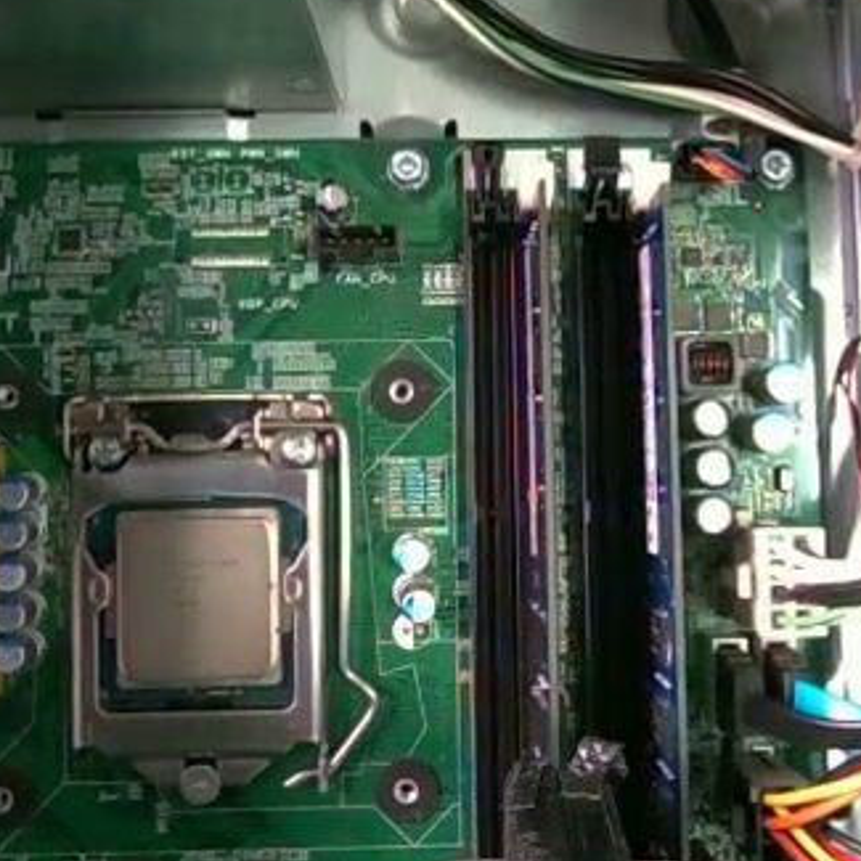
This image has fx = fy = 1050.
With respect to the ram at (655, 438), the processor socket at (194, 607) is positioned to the left in the frame.
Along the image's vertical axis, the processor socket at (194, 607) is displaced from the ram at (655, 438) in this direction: down.
